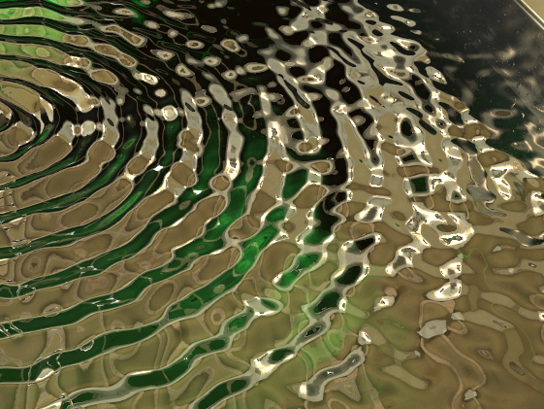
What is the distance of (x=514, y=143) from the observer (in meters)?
1.09

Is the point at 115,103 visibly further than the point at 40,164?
Yes

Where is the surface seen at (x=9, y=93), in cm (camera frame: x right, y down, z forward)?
(-32, -14, 106)

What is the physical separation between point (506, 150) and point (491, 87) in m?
0.15

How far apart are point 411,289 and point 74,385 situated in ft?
1.12

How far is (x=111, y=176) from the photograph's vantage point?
96 centimetres

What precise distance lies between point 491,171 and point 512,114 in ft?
0.45

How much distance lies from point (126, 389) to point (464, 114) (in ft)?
1.99

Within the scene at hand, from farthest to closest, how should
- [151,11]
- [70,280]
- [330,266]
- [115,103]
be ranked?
[151,11] → [115,103] → [330,266] → [70,280]

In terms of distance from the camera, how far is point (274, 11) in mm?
1288

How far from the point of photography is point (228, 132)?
1.04m

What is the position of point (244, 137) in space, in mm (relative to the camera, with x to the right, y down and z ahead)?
(-33, -82, 1044)

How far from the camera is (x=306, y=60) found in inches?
47.0

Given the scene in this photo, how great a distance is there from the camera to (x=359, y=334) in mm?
820

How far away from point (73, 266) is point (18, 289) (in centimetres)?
6

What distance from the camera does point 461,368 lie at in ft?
2.64

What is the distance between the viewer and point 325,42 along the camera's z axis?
4.07ft

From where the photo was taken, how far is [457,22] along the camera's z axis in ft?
4.32

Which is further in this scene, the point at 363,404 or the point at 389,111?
the point at 389,111

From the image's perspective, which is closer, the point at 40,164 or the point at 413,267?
the point at 413,267

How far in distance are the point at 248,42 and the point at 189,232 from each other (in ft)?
1.33

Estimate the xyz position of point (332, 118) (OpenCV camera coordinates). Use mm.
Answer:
(77, -110, 1093)

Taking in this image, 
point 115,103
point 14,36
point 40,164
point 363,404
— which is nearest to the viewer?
point 363,404
